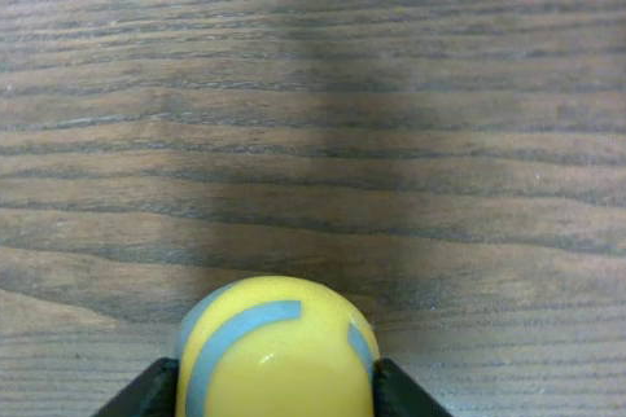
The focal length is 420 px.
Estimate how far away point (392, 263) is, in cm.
13.4
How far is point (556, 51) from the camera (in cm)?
13.5
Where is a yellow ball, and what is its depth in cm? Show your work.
Location: (280, 351)
Edges: (180, 371), (371, 371)
Apparent span = 371 - 180 = 191 px
True span ≈ 3.9 cm
Depth = focal length × true span / apparent span = 420 × 3.9 / 191 = 8.6 cm
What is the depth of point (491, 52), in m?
0.137
